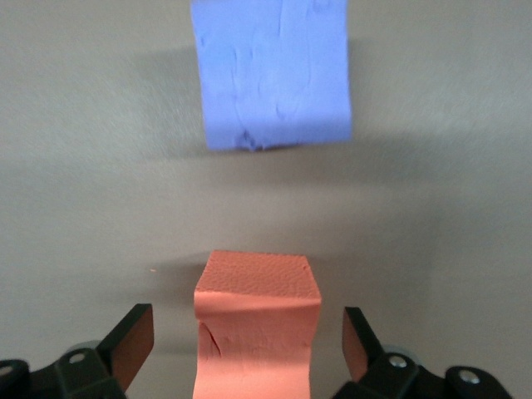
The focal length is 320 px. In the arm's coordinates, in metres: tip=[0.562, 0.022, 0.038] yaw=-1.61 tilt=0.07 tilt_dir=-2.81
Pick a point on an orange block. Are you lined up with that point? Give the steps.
Orange block: pixel (258, 332)
Spot straight below the gripper: (248, 324)
Gap right in the picture ~ 0.005 m
Gap up in the picture ~ 0.005 m, after correcting for the viewing angle (in raw pixels, the point is below the landing spot)
Picture right, in the arm's axes = (cos(yaw), sin(yaw)) = (cos(-1.61), sin(-1.61)) = (-0.039, -0.999)
Picture up, in the arm's axes = (-sin(yaw), cos(yaw)) = (0.999, -0.039)
Move = gap right * picture right + gap up * picture up = 0.005 * (-0.039, -0.999) + 0.005 * (0.999, -0.039) = (0.005, -0.005) m
New position = tip + move = (0.562, 0.022) + (0.005, -0.005) = (0.567, 0.017) m
Distance to move = sqrt(0.005**2 + (-0.005)**2) = 0.007 m
Lined up (within 0.02 m)? 0.007 < 0.02, so yes
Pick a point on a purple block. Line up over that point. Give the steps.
Purple block: pixel (270, 71)
Spot straight below the gripper: (248, 324)
Gap right in the picture ~ 0.013 m
Gap up in the picture ~ 0.120 m
Picture right, in the arm's axes = (cos(yaw), sin(yaw)) = (cos(-1.61), sin(-1.61)) = (-0.039, -0.999)
Picture up, in the arm's axes = (-sin(yaw), cos(yaw)) = (0.999, -0.039)
Move = gap right * picture right + gap up * picture up = 0.013 * (-0.039, -0.999) + 0.120 * (0.999, -0.039) = (0.119, -0.018) m
New position = tip + move = (0.562, 0.022) + (0.119, -0.018) = (0.681, 0.004) m
Distance to move = sqrt(0.119**2 + (-0.018)**2) = 0.120 m
Lined up to begin with (within 0.02 m)? 0.120 >= 0.02, so no
